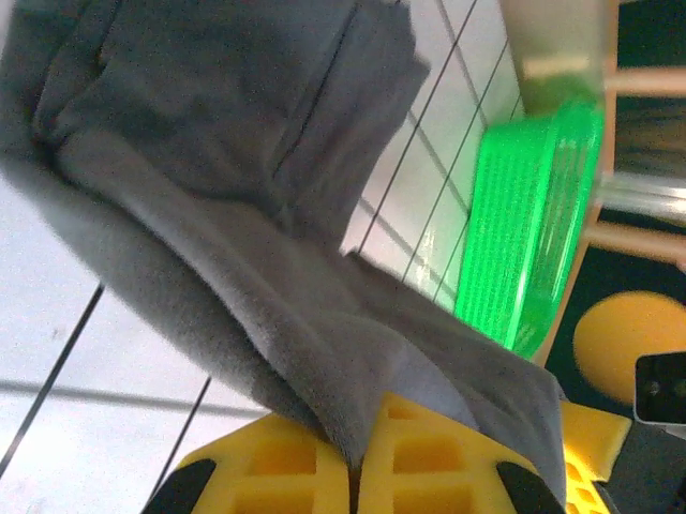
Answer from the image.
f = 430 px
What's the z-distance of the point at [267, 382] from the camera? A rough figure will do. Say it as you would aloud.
eight centimetres

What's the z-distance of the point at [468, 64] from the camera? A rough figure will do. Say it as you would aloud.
forty-six centimetres

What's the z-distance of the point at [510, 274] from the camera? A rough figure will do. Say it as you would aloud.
fifty-two centimetres

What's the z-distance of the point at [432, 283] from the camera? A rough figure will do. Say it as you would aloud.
fifty-four centimetres

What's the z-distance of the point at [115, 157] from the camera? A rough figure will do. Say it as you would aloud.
eighteen centimetres

